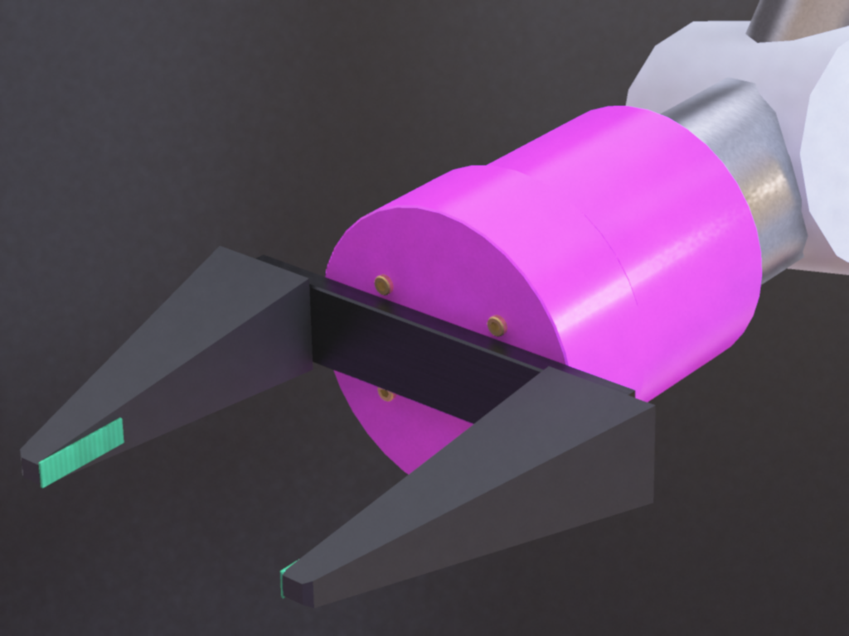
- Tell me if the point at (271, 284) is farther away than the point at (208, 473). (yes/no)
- no
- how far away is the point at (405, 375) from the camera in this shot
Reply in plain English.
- The camera is separated from the point at (405, 375) by 65.3 cm.
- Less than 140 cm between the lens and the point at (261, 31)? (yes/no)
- yes
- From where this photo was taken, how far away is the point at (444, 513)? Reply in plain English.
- Judging by eye, the point at (444, 513) is 57.7 cm from the camera.
